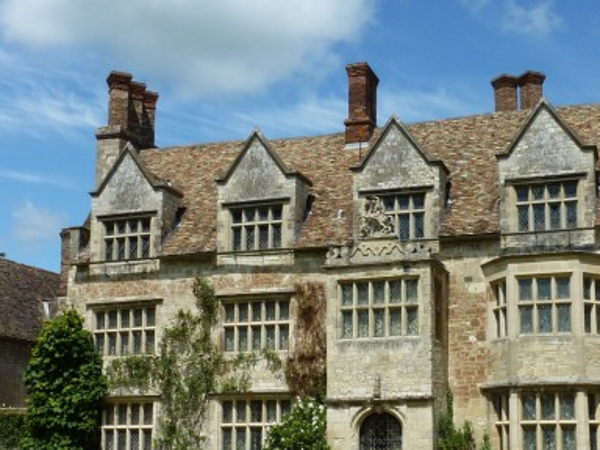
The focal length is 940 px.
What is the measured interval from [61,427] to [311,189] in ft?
36.8

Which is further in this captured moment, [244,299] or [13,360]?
[13,360]

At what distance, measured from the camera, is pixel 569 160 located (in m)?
27.4

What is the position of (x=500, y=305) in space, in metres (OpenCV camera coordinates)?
(5.77, 2.30, 26.46)

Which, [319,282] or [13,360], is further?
[13,360]

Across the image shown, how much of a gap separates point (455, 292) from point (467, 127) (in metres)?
6.97

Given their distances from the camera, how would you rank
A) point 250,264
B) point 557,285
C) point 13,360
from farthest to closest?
point 13,360
point 250,264
point 557,285

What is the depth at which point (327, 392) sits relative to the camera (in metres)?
27.0

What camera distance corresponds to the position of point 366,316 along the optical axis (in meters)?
26.9

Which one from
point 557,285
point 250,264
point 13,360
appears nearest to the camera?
point 557,285

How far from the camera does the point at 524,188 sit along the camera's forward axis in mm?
27785

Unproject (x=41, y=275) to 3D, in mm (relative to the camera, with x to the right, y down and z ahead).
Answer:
(-11973, 2410, 44400)

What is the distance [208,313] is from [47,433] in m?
6.48

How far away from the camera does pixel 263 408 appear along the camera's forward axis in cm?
2930

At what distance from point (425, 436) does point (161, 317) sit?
1025 cm

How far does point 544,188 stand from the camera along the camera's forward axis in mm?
27524

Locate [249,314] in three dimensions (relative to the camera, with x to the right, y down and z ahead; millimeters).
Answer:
(-1618, 2888, 30026)

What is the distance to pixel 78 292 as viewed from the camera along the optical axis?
3270cm

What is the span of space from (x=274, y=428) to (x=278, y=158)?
29.7 feet

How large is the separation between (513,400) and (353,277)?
5.73m

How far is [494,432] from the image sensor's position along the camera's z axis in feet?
85.5

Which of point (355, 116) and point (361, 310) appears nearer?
point (361, 310)

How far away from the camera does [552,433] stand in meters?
24.9
